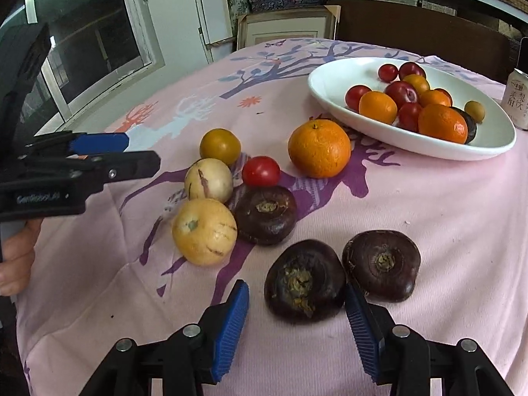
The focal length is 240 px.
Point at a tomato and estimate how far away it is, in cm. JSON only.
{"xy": [260, 171], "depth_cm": 16.3}
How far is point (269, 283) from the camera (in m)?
0.12
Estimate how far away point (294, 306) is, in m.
0.11
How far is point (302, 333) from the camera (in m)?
0.12
